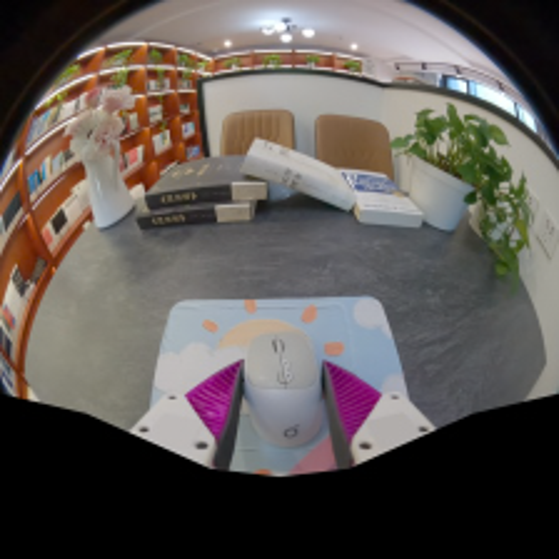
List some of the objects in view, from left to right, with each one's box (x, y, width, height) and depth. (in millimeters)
- black book: [135, 197, 122, 33]; 352 mm
- black book: [145, 155, 122, 55]; 347 mm
- blue mouse pad: [152, 297, 255, 177]; 216 mm
- brown chair: [220, 110, 74, 45]; 988 mm
- white book: [240, 140, 114, 70]; 317 mm
- brown chair: [314, 115, 80, 65]; 809 mm
- white book: [339, 170, 85, 57]; 363 mm

